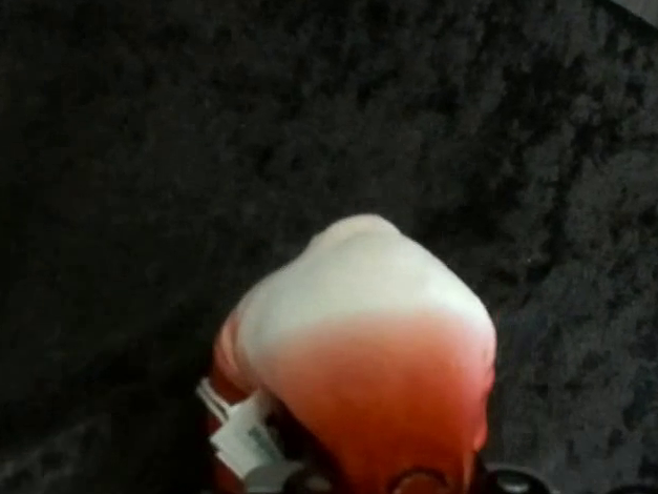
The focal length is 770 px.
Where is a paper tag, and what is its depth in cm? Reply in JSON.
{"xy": [245, 438], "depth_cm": 15.2}
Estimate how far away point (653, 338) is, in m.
0.237
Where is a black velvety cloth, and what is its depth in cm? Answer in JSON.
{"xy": [25, 149], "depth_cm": 18.3}
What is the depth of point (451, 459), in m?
0.137
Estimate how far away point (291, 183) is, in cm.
20.0
